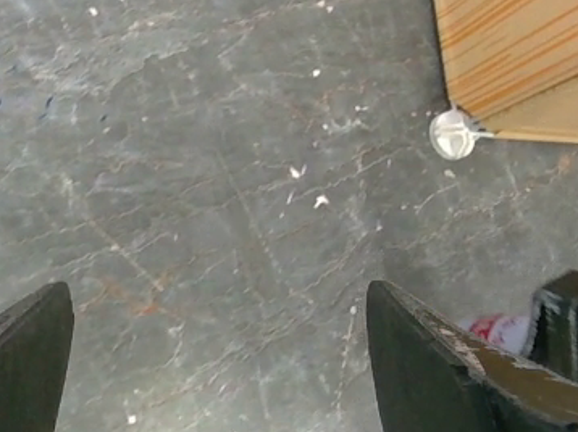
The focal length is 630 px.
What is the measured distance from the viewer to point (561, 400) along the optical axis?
0.085 meters

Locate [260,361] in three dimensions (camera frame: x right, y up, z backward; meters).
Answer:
(-0.017, -0.086, -0.373)

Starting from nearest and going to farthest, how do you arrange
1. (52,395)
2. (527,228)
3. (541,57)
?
(52,395), (541,57), (527,228)

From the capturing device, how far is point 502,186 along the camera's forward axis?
0.491 meters

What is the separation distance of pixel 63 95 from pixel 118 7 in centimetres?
6.9

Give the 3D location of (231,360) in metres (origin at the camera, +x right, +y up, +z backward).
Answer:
(-0.034, -0.084, -0.365)

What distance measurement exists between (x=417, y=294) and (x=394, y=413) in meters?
0.316

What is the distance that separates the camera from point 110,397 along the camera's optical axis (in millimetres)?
329

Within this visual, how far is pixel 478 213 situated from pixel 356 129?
11.4 centimetres

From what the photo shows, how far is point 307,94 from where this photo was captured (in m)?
0.427

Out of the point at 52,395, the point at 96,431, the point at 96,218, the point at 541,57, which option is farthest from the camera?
the point at 541,57

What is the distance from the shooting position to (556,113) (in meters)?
0.441

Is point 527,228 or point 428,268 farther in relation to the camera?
point 527,228

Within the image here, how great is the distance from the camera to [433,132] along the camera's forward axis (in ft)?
1.524

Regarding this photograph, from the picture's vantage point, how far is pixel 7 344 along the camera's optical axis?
10.0 centimetres

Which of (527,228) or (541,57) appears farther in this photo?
(527,228)

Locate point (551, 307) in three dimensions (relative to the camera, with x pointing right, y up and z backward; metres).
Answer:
(0.092, -0.032, -0.231)

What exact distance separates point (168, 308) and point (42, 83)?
147 mm

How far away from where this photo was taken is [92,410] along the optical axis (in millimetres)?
324

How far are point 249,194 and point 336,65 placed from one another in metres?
0.119

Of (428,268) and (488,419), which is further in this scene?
(428,268)

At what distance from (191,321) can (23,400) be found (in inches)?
9.97

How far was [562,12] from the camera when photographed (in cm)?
38.6
